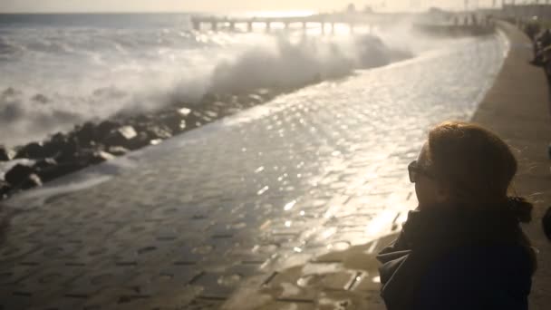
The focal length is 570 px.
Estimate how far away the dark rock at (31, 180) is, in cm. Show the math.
Opposite edges: (20, 187), (42, 182)
True span ≈ 35.9 cm
Span in the image = √((42 − 20)² + (187 − 182)²) = 23 px
Depth = focal length × true span ÷ span in the image = 570 × 35.9 ÷ 23 = 889.7 cm
